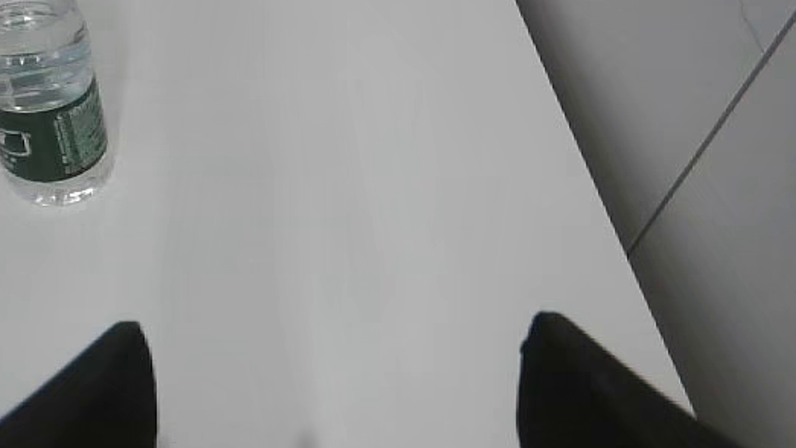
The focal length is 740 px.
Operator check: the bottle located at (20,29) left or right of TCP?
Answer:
left
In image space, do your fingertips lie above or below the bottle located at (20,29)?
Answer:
below
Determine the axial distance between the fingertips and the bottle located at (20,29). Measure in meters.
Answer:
approx. 0.243 meters
